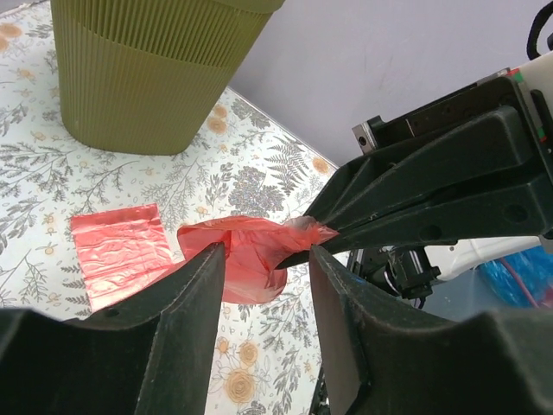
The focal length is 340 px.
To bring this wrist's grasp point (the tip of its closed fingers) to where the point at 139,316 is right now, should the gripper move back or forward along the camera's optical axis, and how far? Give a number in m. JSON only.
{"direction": "back", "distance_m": 0.079}

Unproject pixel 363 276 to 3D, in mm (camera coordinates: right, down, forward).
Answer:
(172, 120, 623)

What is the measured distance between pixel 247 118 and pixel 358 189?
1.801 ft

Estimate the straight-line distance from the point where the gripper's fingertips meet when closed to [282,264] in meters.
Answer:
0.03

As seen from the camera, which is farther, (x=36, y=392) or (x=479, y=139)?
(x=479, y=139)

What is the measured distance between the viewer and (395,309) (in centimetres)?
7.7

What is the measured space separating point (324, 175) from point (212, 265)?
0.63 m

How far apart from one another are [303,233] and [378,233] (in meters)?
0.04

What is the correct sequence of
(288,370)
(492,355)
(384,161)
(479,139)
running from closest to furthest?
(492,355)
(479,139)
(384,161)
(288,370)

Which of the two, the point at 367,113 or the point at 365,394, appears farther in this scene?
the point at 367,113

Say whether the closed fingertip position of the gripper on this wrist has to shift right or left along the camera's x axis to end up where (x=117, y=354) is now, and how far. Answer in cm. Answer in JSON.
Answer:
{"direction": "left", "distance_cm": 2.1}

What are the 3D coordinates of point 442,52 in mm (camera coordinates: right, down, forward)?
(305, -279, 591)

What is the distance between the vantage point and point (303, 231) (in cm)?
16.3

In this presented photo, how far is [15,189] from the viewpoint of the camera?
41.7 centimetres

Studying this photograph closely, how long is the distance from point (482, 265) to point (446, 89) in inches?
17.19

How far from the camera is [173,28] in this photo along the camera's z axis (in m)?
0.35

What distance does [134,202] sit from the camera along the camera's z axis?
0.49 metres

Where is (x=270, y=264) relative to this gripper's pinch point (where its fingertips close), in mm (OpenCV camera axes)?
(2, 10, 26)

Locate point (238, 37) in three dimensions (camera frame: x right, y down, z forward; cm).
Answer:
(-3.7, -20.0, 39.0)

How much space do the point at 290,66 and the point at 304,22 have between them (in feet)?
0.28

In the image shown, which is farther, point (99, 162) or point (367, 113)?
point (367, 113)

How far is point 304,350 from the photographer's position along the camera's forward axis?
505mm

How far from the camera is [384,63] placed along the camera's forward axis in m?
0.64

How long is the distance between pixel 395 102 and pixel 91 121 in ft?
1.80

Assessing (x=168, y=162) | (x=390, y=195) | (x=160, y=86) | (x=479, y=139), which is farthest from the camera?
(x=168, y=162)

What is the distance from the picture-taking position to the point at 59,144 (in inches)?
18.58

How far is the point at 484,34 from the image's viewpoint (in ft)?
1.82
